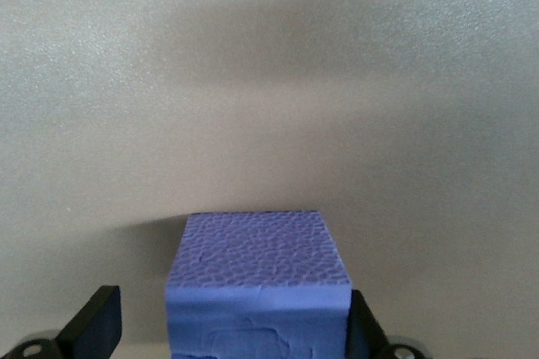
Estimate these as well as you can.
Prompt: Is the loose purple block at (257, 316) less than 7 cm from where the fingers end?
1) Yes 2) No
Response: 1

